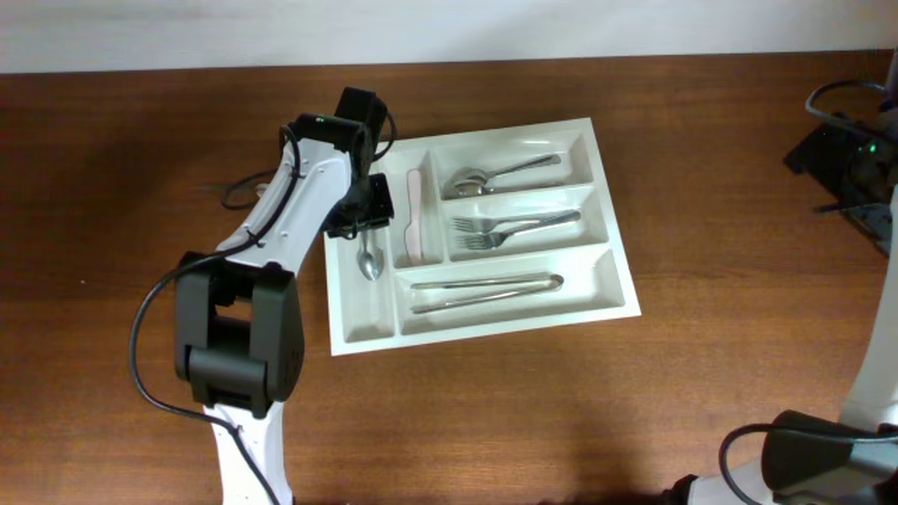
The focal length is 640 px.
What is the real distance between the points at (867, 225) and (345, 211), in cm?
55.1
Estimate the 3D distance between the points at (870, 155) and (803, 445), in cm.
24.0
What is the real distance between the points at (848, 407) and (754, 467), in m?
0.153
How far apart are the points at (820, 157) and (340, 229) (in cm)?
54.1
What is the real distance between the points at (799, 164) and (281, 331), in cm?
52.2
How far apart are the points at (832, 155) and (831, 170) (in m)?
0.015
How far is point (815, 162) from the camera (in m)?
0.611
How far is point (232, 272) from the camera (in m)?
0.524
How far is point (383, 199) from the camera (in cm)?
83.2
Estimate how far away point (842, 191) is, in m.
0.597
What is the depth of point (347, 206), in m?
0.779
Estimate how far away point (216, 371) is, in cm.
52.7
